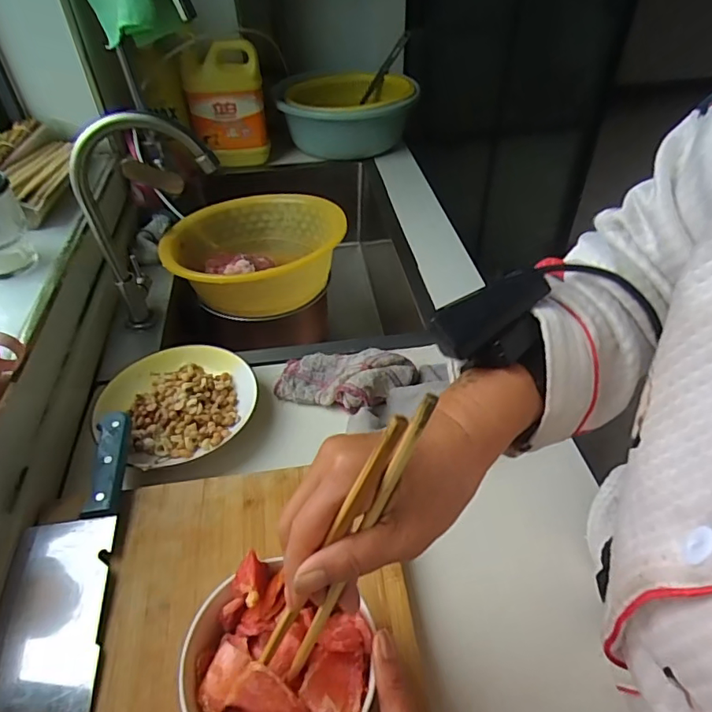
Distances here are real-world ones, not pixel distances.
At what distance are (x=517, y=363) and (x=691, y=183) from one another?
13.8cm

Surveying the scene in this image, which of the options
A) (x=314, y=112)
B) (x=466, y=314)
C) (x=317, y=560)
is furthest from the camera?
(x=314, y=112)

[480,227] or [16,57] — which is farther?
[480,227]

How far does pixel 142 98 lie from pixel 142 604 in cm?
78.7

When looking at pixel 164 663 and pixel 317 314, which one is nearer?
pixel 164 663

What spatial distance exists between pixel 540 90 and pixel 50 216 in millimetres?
1489

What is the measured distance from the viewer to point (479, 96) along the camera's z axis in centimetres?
152.6

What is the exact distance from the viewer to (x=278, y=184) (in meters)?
1.058

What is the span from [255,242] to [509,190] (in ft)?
3.873

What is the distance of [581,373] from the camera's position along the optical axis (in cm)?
29.2

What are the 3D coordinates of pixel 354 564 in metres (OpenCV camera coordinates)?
(-0.001, 0.104, 0.255)

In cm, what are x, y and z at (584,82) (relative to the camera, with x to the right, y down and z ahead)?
(70.7, -84.8, 158.2)

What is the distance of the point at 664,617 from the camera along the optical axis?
212 millimetres

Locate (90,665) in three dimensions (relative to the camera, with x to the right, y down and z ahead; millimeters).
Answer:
(-194, 226, 373)

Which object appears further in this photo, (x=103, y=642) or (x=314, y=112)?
(x=314, y=112)

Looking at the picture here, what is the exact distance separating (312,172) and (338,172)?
0.055m

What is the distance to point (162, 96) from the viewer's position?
0.882m

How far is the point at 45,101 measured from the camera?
0.769m

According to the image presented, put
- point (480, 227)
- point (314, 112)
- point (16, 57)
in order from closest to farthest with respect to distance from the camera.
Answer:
point (16, 57) < point (314, 112) < point (480, 227)

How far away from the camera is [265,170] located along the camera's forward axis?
3.369ft

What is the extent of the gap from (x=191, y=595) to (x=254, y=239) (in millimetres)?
643

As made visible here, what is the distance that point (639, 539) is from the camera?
8.77 inches

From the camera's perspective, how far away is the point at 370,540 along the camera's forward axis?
0.259m
